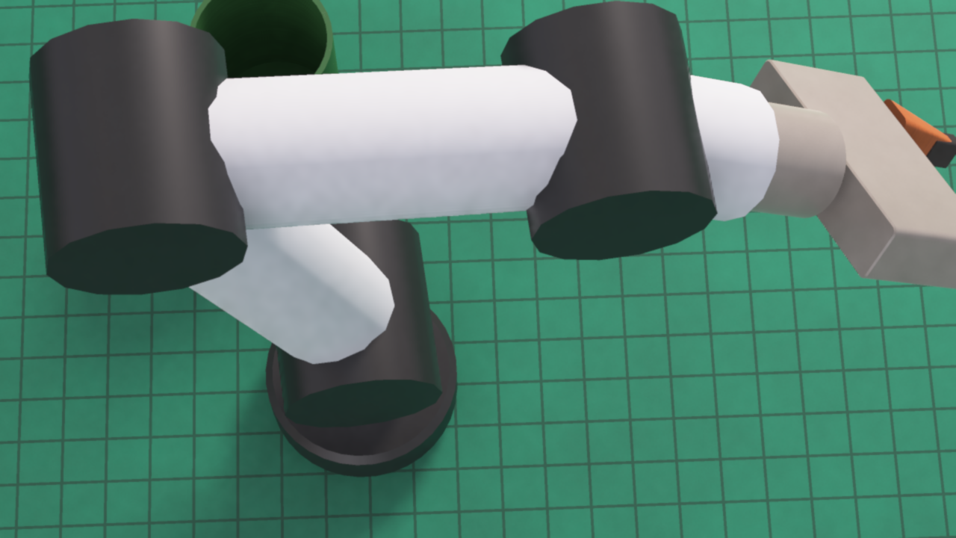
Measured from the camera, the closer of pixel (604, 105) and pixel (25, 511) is pixel (604, 105).
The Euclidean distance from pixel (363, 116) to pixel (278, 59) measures 415 mm.
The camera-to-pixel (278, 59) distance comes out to 1283 mm.
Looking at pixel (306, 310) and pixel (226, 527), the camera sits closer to pixel (306, 310).
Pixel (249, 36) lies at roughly 1249 mm from the camera.
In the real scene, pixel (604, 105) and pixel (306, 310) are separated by 184 mm, point to point.
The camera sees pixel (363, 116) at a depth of 879 mm.
